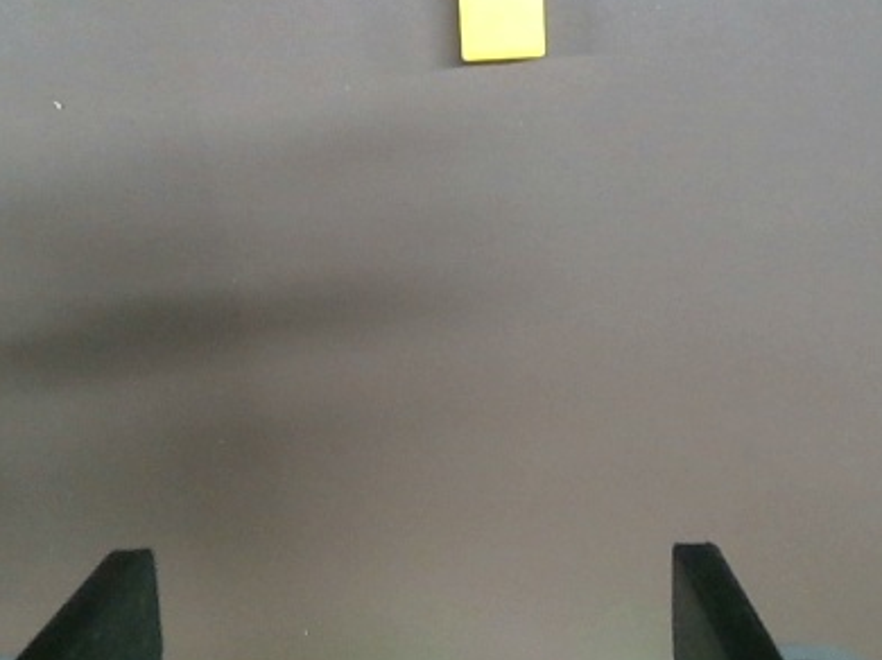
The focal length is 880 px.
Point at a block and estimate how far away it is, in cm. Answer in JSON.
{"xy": [500, 5], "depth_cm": 52.0}
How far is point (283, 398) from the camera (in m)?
0.63
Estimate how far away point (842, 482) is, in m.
0.65
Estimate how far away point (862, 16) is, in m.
0.56
